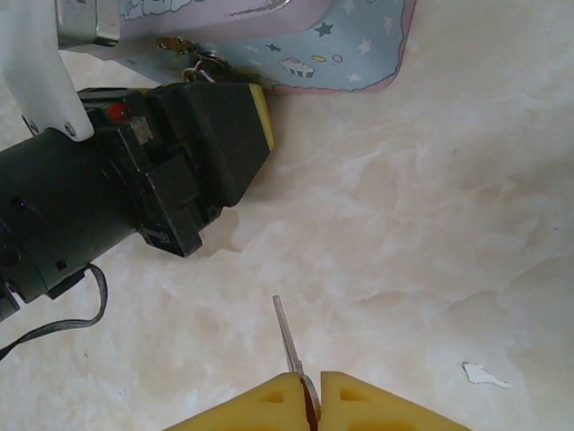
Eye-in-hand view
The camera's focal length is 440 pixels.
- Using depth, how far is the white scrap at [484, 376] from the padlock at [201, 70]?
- The Euclidean distance from the white scrap at [484, 376] to the padlock at [201, 70] measures 178 mm.
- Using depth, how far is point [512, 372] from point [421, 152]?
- The Euclidean distance from point [512, 372] to point [421, 152] measures 94 mm.
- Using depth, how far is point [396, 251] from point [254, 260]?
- The Euclidean distance from point [396, 251] to point [254, 260] measures 82 mm.
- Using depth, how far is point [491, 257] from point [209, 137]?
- The Euclidean distance from point [491, 257] to point [209, 137] measures 123 mm.
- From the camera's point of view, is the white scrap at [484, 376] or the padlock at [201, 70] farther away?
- Out of the padlock at [201, 70] and the white scrap at [484, 376], the one further from the camera is the padlock.
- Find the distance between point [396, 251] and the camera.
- From the lens, point [396, 251] is about 185 mm away.
